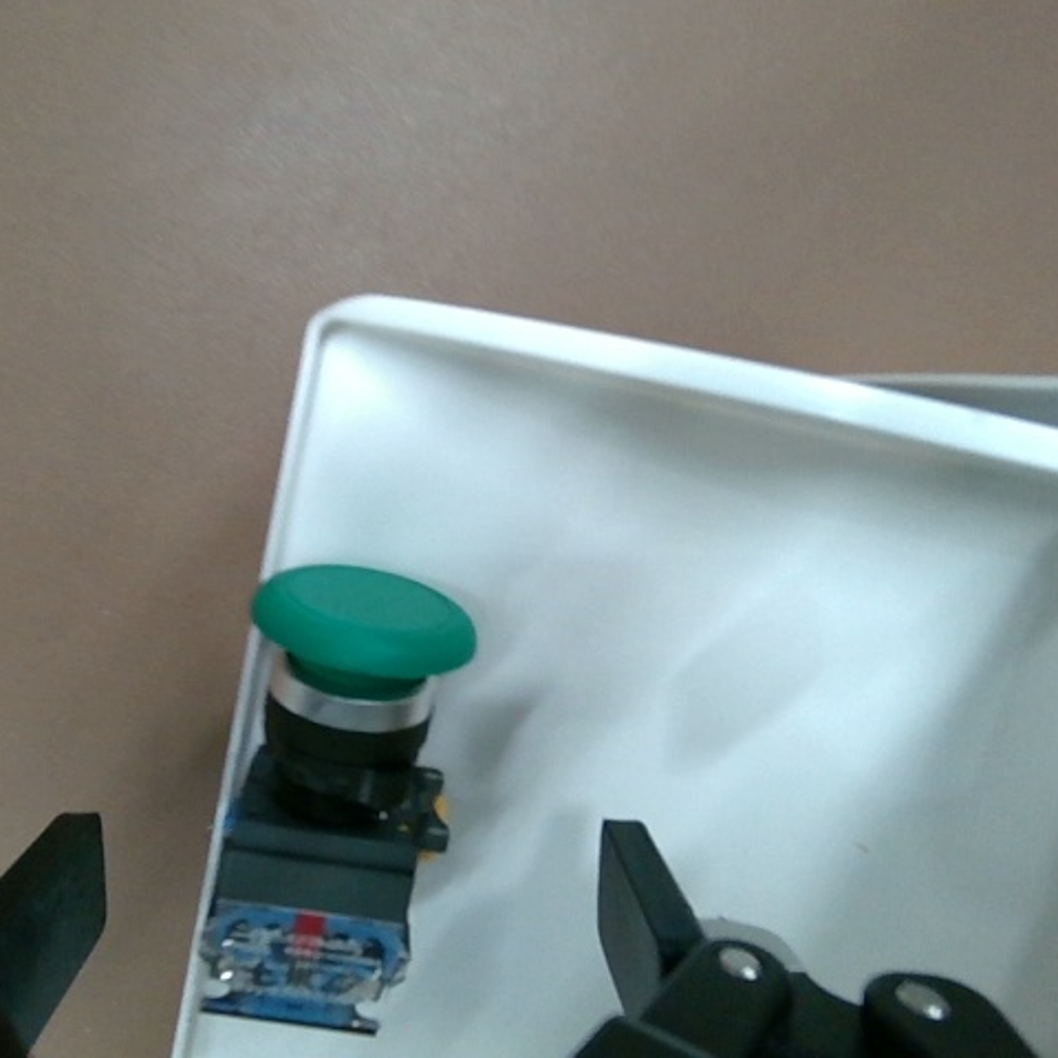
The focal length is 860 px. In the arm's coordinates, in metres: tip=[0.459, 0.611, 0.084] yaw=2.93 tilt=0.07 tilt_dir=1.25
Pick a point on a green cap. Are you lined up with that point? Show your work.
Green cap: pixel (362, 633)
Spot straight below the gripper: (359, 842)
Offset right in the image ≈ 0.002 m
Offset up in the image ≈ 0.044 m
Image right, in the arm's axes = (cos(yaw), sin(yaw)) = (cos(2.93), sin(2.93)) = (-0.978, 0.210)
Image up, in the arm's axes = (-sin(yaw), cos(yaw)) = (-0.210, -0.978)
Move = offset right × image right + offset up × image up = 0.002 × (-0.978, 0.210) + 0.044 × (-0.210, -0.978) = (-0.011, -0.043) m
Goal = tip + move = (0.459, 0.611) + (-0.011, -0.043) = (0.448, 0.568) m
Length of the move = √((-0.011)² + (-0.043)²) = 0.044 m
Lined up (within 0.02 m)? 0.044 ≥ 0.02, so no
